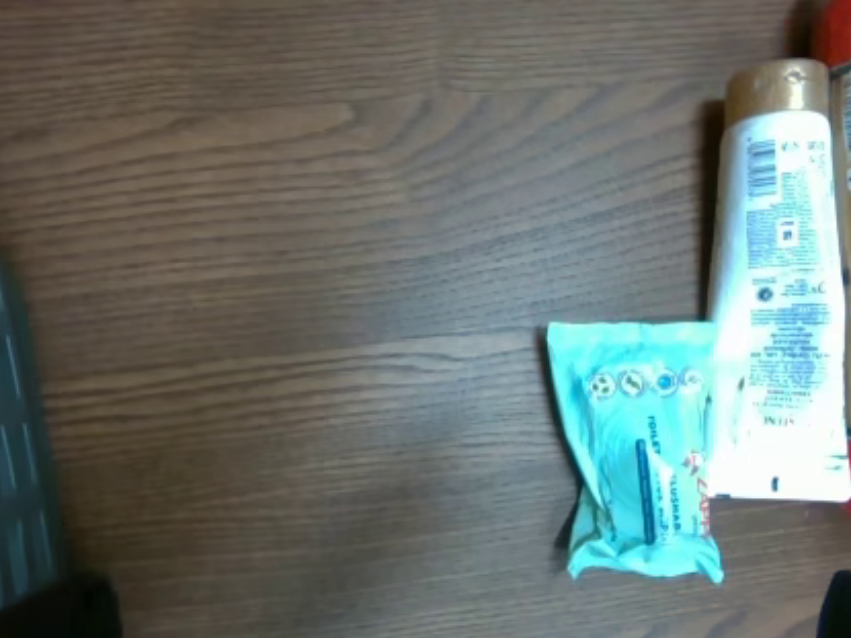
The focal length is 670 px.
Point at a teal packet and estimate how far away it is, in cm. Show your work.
Pixel: (630, 368)
Opposite edges: (631, 324), (639, 572)
Span in pixels = √((639 − 631)² + (572 − 324)²) = 248 px
Real span ≈ 12.2 cm
Depth = focal length × real span ÷ span in pixels = 670 × 12.2 ÷ 248 = 33.0 cm
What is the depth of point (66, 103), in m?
0.320
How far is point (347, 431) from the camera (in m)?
0.331
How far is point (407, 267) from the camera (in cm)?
33.7
